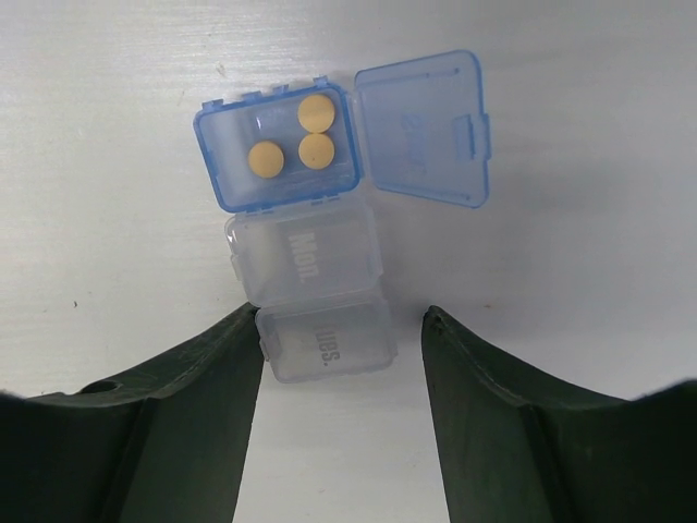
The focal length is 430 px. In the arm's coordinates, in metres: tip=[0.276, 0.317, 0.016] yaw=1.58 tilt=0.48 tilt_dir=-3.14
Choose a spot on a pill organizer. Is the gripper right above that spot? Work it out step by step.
Pill organizer: at (410, 128)
Spot straight below the gripper: (342, 312)
Gap right in the image ≈ 0.019 m
Gap up in the image ≈ 0.063 m
Image right, in the arm's axes = (cos(yaw), sin(yaw)) = (cos(1.58), sin(1.58)) = (-0.009, 1.000)
Image up, in the arm's axes = (-sin(yaw), cos(yaw)) = (-1.000, -0.009)
Move = gap right · image right + gap up · image up = 0.019 · (-0.009, 1.000) + 0.063 · (-1.000, -0.009) = (-0.063, 0.018) m
Target = tip + move = (0.276, 0.317) + (-0.063, 0.018) = (0.213, 0.335) m
Distance to move = √((-0.063)² + 0.018²) = 0.066 m
Lined up (within 0.02 m)? 0.066 ≥ 0.02, so no
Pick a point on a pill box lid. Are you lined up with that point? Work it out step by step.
Pill box lid: at (427, 144)
Spot straight below the gripper: (342, 312)
Gap right in the image ≈ 0.025 m
Gap up in the image ≈ 0.059 m
Image right, in the arm's axes = (cos(yaw), sin(yaw)) = (cos(1.58), sin(1.58)) = (-0.009, 1.000)
Image up, in the arm's axes = (-sin(yaw), cos(yaw)) = (-1.000, -0.009)
Move = gap right · image right + gap up · image up = 0.025 · (-0.009, 1.000) + 0.059 · (-1.000, -0.009) = (-0.059, 0.024) m
Target = tip + move = (0.276, 0.317) + (-0.059, 0.024) = (0.217, 0.341) m
Distance to move = √((-0.059)² + 0.024²) = 0.064 m
Lined up (within 0.02 m)? 0.064 ≥ 0.02, so no
